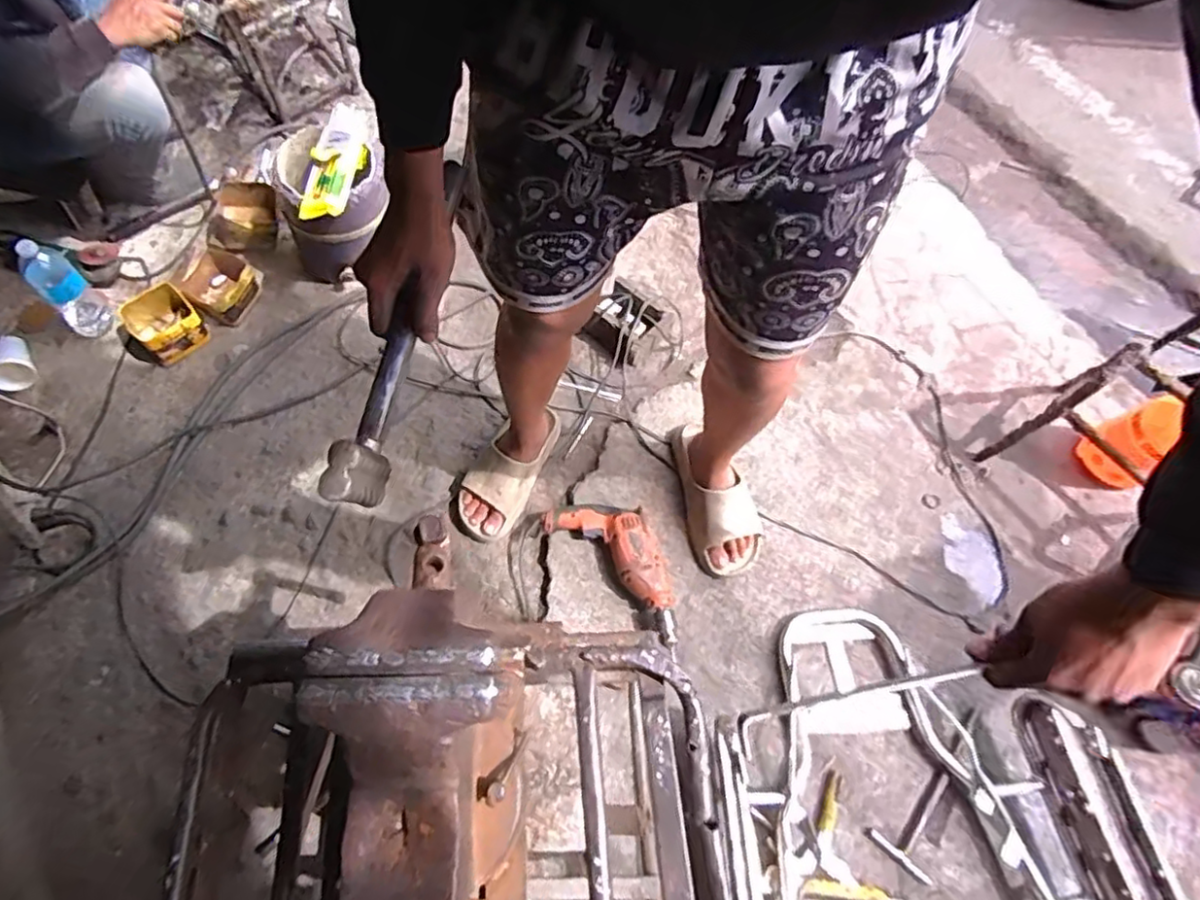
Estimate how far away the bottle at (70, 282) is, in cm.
124.3
